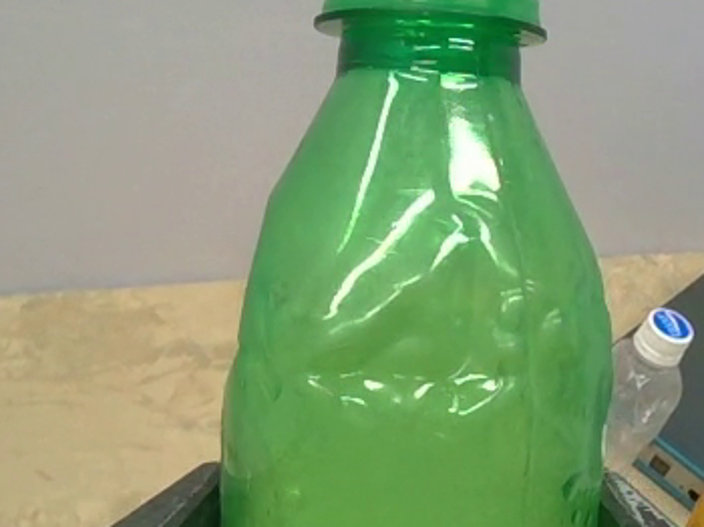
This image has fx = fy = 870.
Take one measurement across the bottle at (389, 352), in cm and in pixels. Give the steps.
Real size ≈ 5.0 cm
Endpoints: (238, 348), (608, 359)
Size in pixels = sqrt((608 - 238)^2 + (359 - 348)^2) = 370 px
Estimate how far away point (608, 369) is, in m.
0.123
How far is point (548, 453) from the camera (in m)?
0.113
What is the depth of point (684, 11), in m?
0.732
